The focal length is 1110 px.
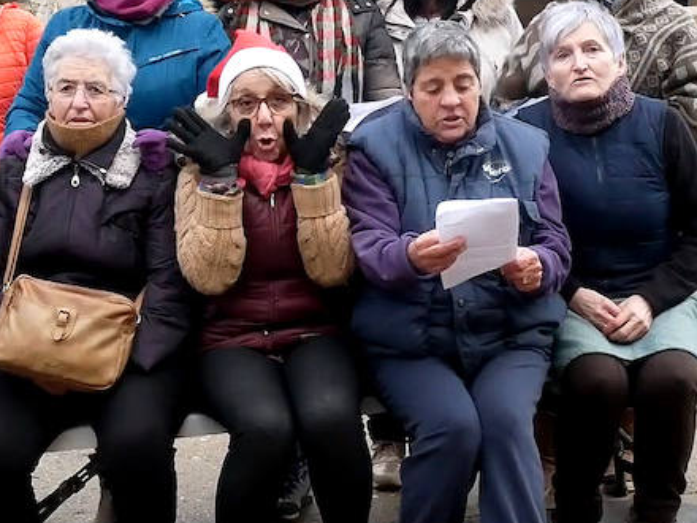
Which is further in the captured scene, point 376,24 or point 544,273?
point 376,24

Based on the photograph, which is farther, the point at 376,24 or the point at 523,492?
the point at 376,24

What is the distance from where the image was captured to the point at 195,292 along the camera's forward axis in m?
3.01

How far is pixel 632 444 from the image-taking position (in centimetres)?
332

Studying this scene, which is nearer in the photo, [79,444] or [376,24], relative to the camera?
[79,444]

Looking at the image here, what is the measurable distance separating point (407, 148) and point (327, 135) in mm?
255

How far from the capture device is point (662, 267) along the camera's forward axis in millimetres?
3237

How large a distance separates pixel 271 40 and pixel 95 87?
0.62 meters

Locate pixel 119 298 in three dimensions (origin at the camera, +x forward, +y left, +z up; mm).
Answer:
(2816, 586, -96)

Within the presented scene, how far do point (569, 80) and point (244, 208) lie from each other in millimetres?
972

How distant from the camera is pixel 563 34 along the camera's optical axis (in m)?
3.13

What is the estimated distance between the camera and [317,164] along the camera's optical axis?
2873mm

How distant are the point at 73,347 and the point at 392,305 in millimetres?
828

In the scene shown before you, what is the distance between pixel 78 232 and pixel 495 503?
126cm

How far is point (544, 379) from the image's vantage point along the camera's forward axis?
9.77ft

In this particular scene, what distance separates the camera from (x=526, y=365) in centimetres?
295

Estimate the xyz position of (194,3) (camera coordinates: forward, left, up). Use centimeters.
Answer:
(340, 48, 80)

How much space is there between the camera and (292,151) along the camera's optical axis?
9.49 ft

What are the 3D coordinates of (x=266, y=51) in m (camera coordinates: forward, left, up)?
(2.95, 0.22, 0.56)

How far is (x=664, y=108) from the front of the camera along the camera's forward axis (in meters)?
3.22

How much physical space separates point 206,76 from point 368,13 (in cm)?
57
